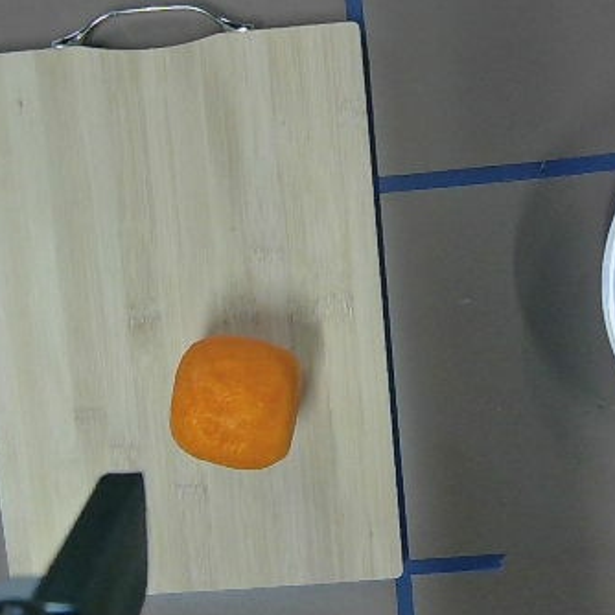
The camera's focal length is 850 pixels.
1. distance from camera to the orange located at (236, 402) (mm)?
464 mm
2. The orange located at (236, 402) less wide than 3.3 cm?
No
